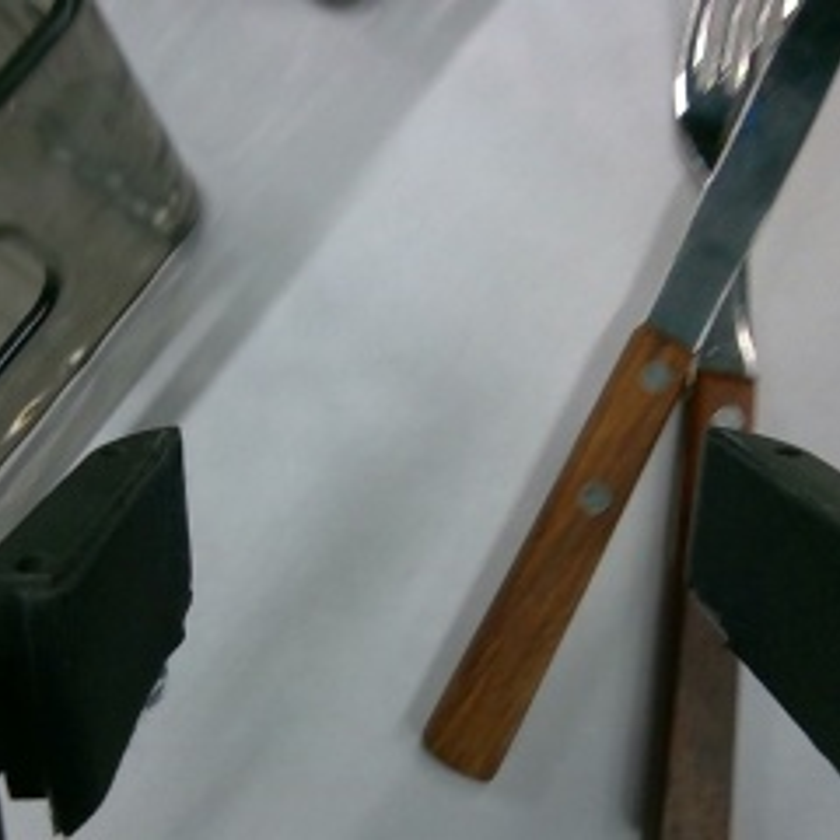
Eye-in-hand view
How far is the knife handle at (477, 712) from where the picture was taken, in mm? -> 151 mm
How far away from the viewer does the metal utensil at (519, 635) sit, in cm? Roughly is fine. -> 15 cm
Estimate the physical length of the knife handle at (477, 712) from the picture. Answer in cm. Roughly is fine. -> 10 cm
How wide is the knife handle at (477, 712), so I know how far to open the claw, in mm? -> 14 mm
